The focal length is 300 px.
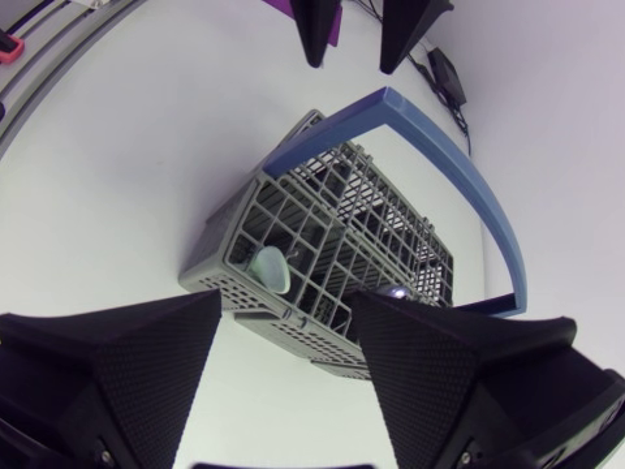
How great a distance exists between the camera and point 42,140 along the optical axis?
175 mm

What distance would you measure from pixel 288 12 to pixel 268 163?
467 millimetres

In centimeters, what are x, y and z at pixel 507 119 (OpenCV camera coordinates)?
(62.4, -35.0, 73.6)

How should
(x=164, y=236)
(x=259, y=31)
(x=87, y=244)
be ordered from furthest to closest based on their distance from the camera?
(x=259, y=31), (x=164, y=236), (x=87, y=244)

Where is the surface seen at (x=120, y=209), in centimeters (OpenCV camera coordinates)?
(-16.6, -2.0, 21.7)

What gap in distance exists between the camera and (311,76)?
16.81 inches

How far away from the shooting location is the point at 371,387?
0.344m

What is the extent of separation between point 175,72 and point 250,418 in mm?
382

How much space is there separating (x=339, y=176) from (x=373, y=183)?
0.124 ft

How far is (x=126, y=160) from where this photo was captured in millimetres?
228

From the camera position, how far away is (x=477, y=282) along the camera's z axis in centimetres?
62.3

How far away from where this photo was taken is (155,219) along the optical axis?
0.777 feet

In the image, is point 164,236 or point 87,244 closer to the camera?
point 87,244

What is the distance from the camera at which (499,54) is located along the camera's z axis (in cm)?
80.4

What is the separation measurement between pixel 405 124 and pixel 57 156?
0.904 feet

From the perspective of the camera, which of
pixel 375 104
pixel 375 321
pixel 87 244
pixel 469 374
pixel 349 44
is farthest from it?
pixel 349 44

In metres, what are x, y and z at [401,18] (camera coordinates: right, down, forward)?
(0.070, -0.158, 0.170)

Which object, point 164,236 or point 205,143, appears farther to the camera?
point 205,143

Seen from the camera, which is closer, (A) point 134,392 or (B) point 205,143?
(A) point 134,392

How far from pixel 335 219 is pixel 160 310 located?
0.145 metres

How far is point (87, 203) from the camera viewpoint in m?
0.199

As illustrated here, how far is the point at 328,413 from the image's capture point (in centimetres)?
29.6

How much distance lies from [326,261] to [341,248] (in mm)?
14
